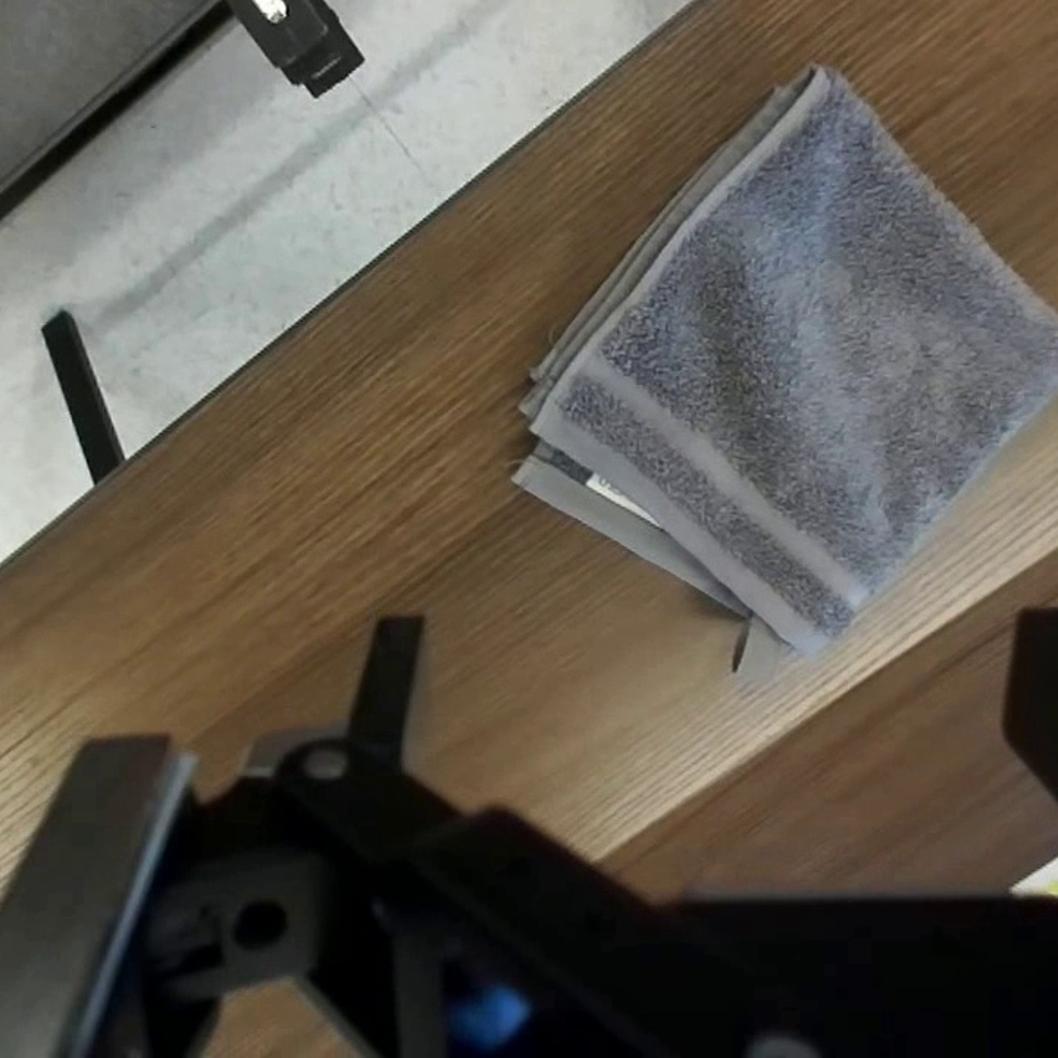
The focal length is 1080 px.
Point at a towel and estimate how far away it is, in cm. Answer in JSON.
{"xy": [822, 338], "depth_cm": 42.8}
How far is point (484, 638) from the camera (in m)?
0.477
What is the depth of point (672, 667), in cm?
49.4
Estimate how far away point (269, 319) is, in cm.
113.0
